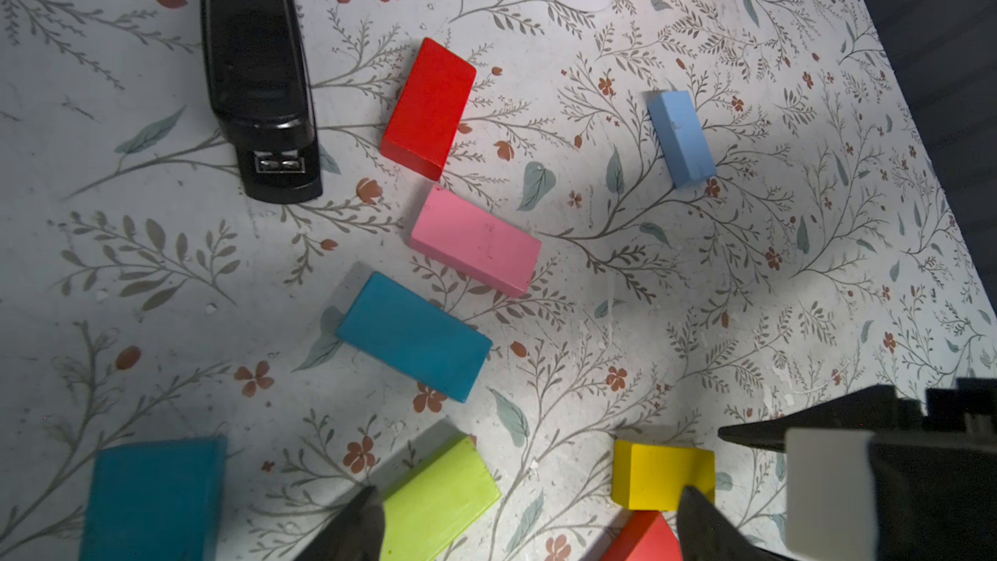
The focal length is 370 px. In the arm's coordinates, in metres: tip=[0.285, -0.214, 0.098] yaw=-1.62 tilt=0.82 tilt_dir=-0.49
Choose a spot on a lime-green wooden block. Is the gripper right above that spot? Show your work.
Lime-green wooden block: at (435, 511)
Where the gripper would land: (460, 464)
Gap right in the picture: about -0.009 m
Gap up in the picture: about -0.015 m
Picture right, in the arm's axes = (cos(yaw), sin(yaw)) = (cos(-1.62), sin(-1.62)) = (-0.049, -0.999)
Picture up, in the arm's axes = (-sin(yaw), cos(yaw)) = (0.999, -0.049)
Move = gap right * picture right + gap up * picture up = -0.009 * (-0.049, -0.999) + (-0.015) * (0.999, -0.049) = (-0.015, 0.010) m
New position = tip + move = (0.285, -0.214) + (-0.015, 0.010) = (0.270, -0.204) m
Length of the move = sqrt((-0.015)^2 + 0.010^2) = 0.018 m
Lined up (within 0.02 m)? 0.018 < 0.02, so yes
